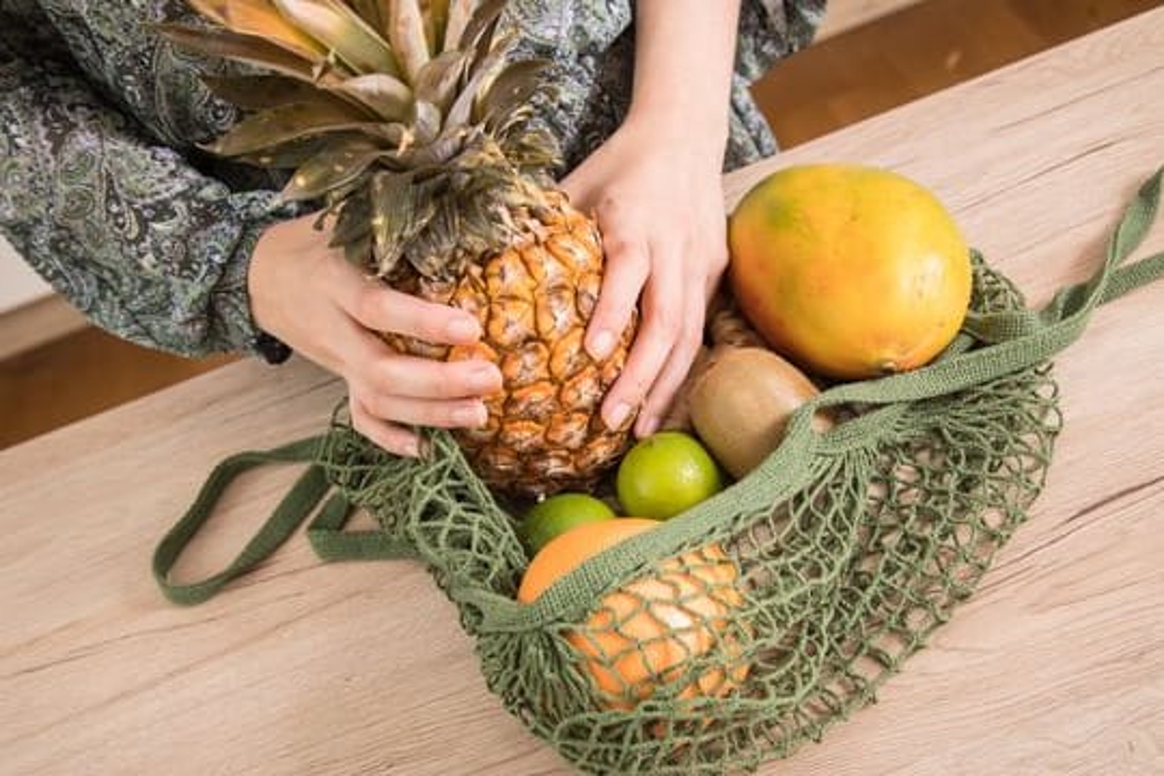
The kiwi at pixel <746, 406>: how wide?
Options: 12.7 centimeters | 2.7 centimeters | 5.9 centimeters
5.9 centimeters
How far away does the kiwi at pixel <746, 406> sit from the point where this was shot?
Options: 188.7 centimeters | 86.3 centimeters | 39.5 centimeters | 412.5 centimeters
86.3 centimeters
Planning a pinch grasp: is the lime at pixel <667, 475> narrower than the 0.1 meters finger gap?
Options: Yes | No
Yes
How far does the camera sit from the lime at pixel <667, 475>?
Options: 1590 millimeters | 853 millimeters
853 millimeters
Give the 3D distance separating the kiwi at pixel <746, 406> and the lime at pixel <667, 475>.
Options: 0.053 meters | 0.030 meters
0.053 meters
